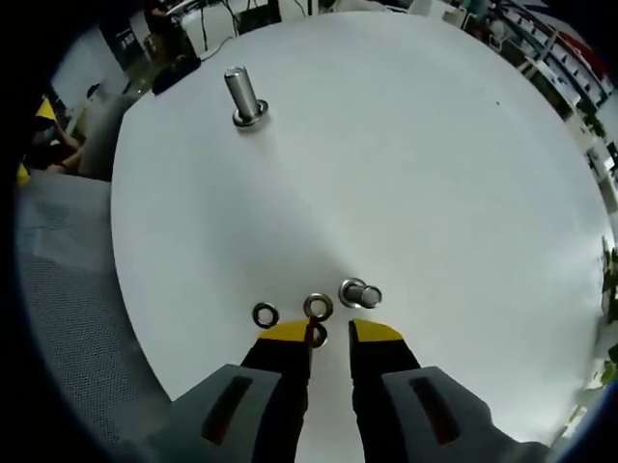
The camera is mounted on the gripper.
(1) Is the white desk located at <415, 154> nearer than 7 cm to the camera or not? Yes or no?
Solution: no
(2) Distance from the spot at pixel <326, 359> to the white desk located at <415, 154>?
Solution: approx. 18.0 cm
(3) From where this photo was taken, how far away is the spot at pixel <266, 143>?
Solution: approx. 16.8 cm
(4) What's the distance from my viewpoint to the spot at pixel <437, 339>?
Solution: approx. 11.9 cm
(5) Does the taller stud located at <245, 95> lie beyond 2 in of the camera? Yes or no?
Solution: yes
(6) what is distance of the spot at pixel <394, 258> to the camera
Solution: approx. 13.7 cm
